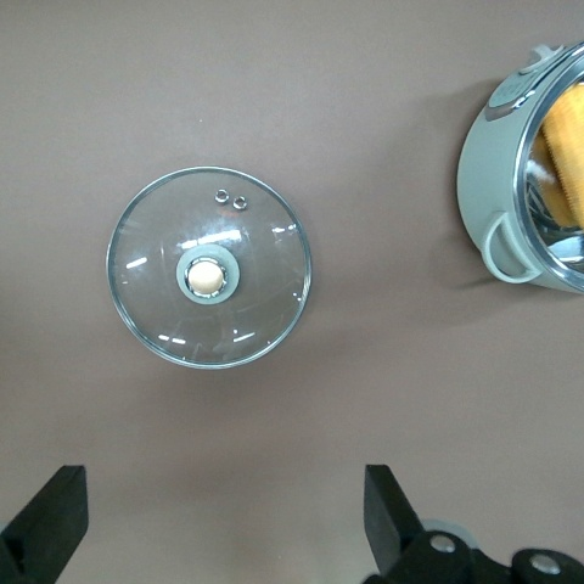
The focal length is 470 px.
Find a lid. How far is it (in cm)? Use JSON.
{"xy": [211, 267], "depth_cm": 50.5}
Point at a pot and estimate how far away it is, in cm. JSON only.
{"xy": [484, 183], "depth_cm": 46.5}
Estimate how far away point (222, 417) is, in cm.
59.1
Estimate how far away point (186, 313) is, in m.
0.56
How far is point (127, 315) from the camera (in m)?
0.56
